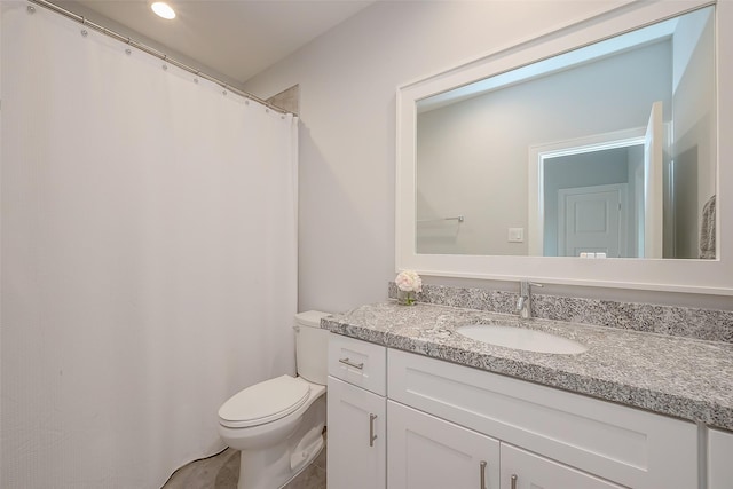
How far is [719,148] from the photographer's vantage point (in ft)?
2.82

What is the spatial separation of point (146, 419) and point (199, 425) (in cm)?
27

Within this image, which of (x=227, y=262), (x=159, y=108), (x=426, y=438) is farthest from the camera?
(x=227, y=262)

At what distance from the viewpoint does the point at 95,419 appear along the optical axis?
117 centimetres

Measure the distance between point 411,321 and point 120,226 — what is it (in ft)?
4.35

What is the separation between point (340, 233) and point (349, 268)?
9.1 inches

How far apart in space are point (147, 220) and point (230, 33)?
1.38 metres

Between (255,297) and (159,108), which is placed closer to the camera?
(159,108)

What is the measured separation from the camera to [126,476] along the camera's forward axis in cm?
124

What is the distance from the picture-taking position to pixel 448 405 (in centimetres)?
84

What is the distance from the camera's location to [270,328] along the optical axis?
1824 millimetres

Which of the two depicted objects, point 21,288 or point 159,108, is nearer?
point 21,288

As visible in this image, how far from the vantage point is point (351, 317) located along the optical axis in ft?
3.80

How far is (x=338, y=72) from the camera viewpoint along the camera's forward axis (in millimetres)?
1778

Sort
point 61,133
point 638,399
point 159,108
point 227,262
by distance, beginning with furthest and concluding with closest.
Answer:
1. point 227,262
2. point 159,108
3. point 61,133
4. point 638,399

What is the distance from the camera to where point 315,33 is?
1853 millimetres

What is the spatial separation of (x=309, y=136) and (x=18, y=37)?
1268mm

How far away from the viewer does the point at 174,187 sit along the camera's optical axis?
1419mm

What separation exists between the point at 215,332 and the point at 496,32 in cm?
202

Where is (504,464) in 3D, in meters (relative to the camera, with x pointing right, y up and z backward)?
(0.36, -0.58, -0.75)

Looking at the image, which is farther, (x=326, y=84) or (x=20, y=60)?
(x=326, y=84)

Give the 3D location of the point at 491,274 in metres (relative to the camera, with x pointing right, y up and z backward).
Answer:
(0.55, -0.13, -1.24)

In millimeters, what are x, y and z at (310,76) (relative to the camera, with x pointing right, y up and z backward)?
(-379, 1150, -1932)
